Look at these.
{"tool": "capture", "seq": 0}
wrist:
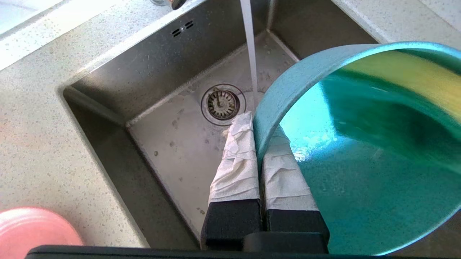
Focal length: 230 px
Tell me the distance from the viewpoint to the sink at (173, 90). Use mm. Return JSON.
{"answer_mm": 603}
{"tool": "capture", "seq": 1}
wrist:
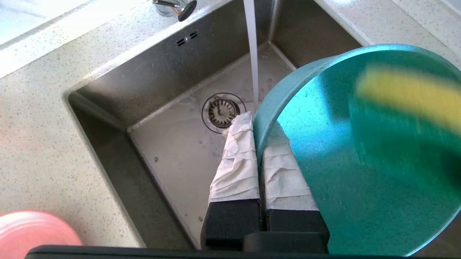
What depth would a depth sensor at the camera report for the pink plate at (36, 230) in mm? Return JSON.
{"answer_mm": 320}
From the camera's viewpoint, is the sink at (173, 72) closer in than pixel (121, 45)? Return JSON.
{"answer": false}
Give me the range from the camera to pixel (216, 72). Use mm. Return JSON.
{"answer_mm": 637}
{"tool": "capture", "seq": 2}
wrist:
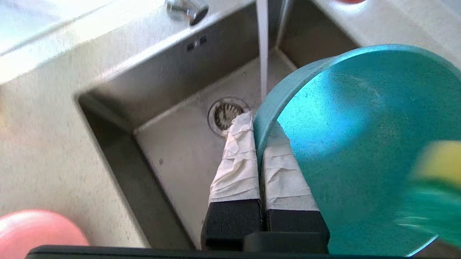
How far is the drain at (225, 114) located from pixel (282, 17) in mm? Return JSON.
{"answer_mm": 277}
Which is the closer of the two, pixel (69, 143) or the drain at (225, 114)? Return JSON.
{"answer": "pixel (69, 143)"}
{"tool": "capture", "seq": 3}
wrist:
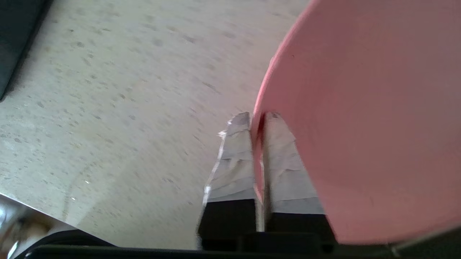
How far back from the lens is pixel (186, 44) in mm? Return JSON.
{"answer_mm": 150}
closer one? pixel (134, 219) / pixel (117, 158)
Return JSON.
{"answer": "pixel (117, 158)"}
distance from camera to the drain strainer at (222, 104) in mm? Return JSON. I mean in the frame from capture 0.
{"answer_mm": 599}
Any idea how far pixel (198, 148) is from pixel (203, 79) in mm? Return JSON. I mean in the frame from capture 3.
{"answer_mm": 60}
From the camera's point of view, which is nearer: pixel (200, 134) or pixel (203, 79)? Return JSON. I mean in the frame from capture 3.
{"answer": "pixel (203, 79)"}
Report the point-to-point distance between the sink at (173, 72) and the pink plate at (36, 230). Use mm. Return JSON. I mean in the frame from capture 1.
{"answer_mm": 373}
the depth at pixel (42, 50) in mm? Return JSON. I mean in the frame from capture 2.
{"answer_mm": 410}
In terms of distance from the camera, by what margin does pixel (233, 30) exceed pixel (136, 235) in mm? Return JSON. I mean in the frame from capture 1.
{"answer_mm": 217}
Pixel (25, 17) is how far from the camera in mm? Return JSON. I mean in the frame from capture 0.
{"answer_mm": 376}
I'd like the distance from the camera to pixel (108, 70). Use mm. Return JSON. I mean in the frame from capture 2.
{"answer_mm": 422}
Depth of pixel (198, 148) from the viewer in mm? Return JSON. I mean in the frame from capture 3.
{"answer_mm": 195}
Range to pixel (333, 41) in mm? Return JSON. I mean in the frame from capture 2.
{"answer_mm": 503}
